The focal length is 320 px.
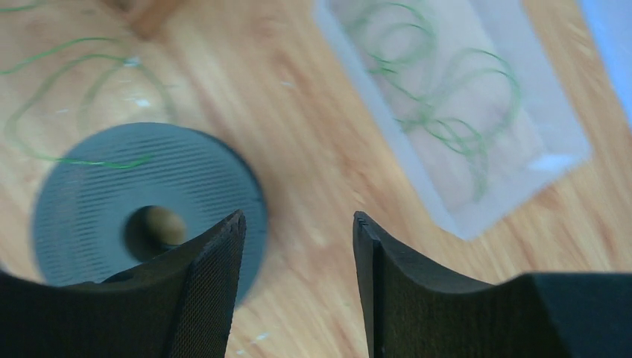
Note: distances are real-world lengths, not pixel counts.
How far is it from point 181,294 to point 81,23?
0.366 metres

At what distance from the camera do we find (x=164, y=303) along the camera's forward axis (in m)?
0.067

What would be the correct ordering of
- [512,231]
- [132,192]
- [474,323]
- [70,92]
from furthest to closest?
[512,231]
[70,92]
[132,192]
[474,323]

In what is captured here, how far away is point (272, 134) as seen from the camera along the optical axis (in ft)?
1.156

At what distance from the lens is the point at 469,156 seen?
37.9 centimetres

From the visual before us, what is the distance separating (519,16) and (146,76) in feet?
1.273

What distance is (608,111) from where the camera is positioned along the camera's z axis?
1.302 feet

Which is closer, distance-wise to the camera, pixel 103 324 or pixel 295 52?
pixel 103 324

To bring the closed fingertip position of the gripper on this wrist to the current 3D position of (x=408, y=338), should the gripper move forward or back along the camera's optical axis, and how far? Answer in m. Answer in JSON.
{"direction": "back", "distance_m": 0.081}

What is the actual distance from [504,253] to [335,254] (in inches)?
8.46

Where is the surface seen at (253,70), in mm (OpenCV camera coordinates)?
(-64, -114, 344)

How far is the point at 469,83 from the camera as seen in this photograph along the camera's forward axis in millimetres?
369

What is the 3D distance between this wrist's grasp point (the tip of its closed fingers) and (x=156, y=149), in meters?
0.187

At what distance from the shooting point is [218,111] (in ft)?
1.126

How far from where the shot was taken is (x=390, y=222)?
378 millimetres

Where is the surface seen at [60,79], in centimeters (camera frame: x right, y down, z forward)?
(-25.6, -9.9, 32.2)

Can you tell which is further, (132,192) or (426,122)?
(426,122)

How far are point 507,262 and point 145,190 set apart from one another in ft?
1.384

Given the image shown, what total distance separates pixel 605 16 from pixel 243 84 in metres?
0.423

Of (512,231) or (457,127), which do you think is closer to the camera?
(457,127)

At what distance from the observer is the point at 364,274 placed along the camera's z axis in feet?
0.383

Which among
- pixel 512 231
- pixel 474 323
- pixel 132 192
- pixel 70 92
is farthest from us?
pixel 512 231

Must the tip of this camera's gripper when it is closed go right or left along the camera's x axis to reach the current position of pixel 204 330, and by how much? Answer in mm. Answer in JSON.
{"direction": "left", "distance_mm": 25}

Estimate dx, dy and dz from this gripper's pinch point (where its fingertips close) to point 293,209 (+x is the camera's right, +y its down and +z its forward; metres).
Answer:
(-0.016, 0.018, 0.214)

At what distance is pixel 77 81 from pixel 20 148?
8.9cm

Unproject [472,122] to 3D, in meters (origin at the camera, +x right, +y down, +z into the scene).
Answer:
(0.187, -0.064, 0.375)

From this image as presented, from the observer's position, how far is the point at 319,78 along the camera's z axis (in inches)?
13.88
